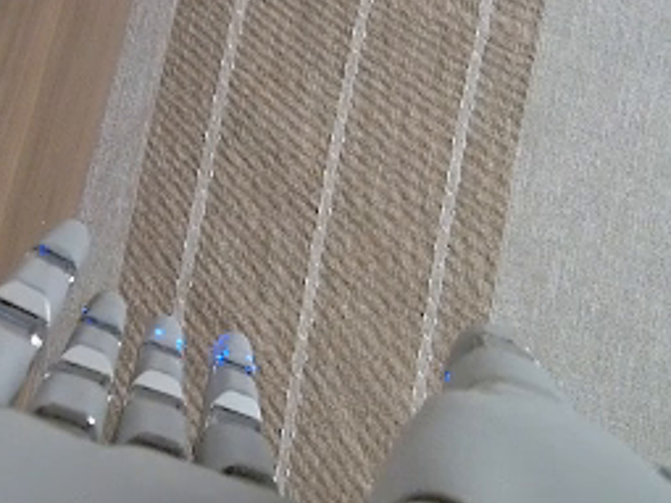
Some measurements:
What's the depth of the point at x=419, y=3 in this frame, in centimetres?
Somewhere near 56.9 cm.

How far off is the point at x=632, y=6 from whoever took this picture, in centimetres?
Its depth is about 62.3 cm.

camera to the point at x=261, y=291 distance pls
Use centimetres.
49.6 cm or so.

